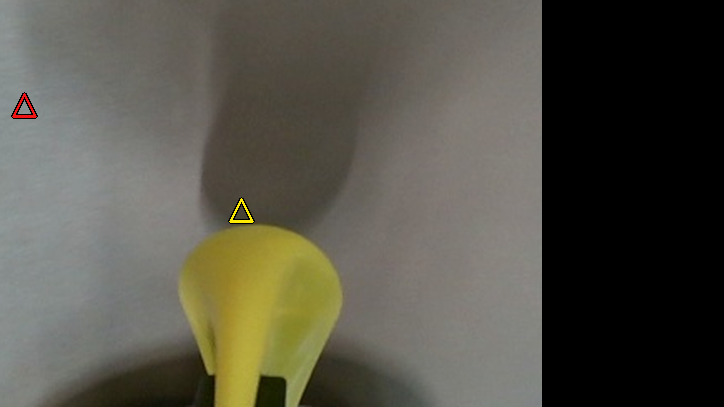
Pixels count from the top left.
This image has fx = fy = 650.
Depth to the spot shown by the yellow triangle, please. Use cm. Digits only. 20.6
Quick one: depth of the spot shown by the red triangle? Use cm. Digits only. 17.7
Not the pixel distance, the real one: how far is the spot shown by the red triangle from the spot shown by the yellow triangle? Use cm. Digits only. 7.1
